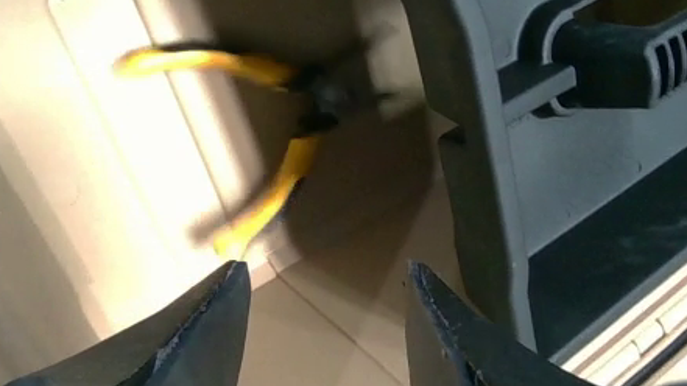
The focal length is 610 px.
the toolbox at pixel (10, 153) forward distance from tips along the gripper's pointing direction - 10.6 cm.
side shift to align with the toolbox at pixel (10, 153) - 14.6 cm left.
